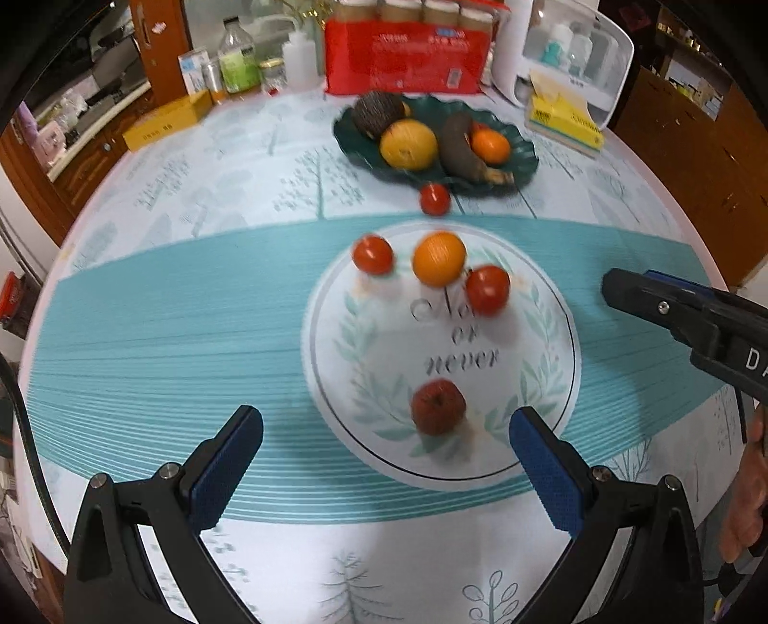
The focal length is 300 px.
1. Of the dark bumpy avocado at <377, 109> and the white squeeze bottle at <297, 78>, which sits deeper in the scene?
The white squeeze bottle, I'd say.
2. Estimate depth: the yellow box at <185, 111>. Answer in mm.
The depth is 339 millimetres.
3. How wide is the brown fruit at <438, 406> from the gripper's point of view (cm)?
roughly 3.0 centimetres
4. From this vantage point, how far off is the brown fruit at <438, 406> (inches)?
Roughly 5.8 inches from the viewpoint.
